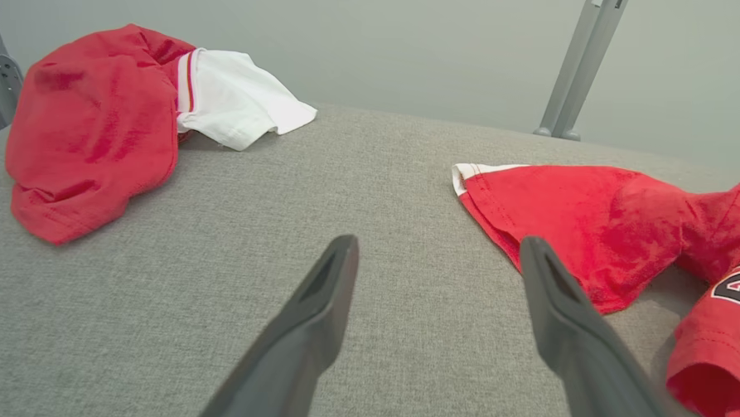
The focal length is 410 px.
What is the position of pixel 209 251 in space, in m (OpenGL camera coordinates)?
(-0.093, -0.025, -0.248)

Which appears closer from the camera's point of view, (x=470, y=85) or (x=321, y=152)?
(x=321, y=152)

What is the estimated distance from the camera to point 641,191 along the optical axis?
251 mm

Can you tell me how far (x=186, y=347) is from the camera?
203mm

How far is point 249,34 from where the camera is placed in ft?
2.190

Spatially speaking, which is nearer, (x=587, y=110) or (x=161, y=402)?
(x=161, y=402)

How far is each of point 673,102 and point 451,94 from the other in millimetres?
407

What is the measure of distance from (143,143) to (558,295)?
0.294 metres

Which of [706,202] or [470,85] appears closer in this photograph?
[706,202]

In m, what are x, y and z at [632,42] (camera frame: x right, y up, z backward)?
(0.432, 0.277, -0.618)

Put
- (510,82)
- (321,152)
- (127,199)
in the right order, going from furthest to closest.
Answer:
(510,82) > (321,152) > (127,199)

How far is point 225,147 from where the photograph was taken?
33.3cm

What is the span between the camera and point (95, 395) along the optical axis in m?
0.185

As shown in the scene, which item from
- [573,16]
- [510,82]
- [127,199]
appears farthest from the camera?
[510,82]

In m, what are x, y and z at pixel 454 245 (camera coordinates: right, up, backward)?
(0.056, -0.025, -0.264)

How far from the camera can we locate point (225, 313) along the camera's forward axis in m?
0.218

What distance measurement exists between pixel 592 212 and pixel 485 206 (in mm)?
77

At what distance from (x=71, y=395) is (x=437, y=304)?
17.6 cm

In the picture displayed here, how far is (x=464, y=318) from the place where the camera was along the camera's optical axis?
0.724 ft

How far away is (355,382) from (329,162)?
0.182m

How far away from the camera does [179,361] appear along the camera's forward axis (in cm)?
19.8

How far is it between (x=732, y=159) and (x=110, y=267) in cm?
99.8

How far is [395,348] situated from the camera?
20.6cm
